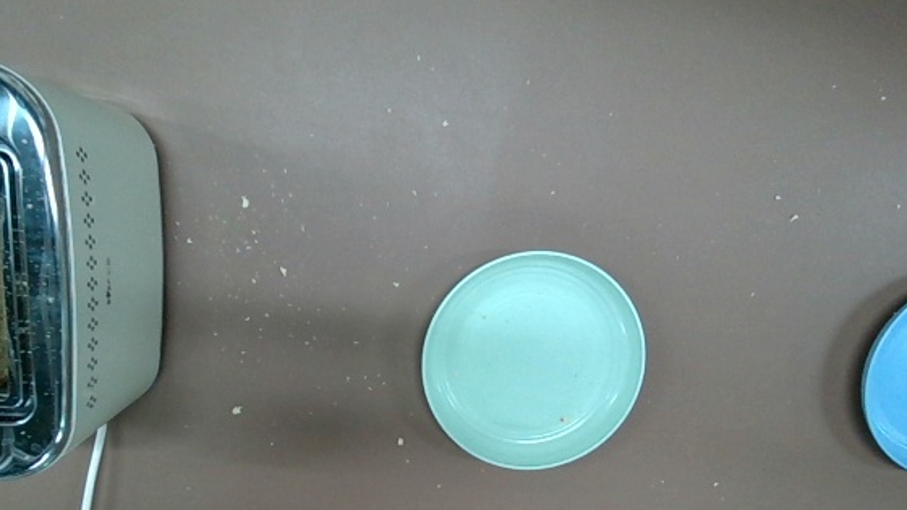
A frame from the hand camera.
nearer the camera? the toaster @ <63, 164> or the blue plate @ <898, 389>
The toaster.
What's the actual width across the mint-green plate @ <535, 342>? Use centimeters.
Approximately 19.8 cm.
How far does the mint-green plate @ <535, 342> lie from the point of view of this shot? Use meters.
Maybe 0.563 m.
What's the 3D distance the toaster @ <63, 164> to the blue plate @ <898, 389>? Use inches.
Around 28.0 in, point to point.
